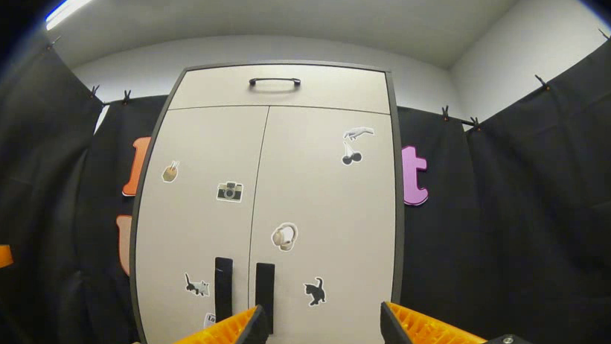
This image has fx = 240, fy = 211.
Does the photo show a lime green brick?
no
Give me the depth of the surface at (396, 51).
76.4 in
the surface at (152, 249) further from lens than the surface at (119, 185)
no
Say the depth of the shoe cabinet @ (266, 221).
14.4 in
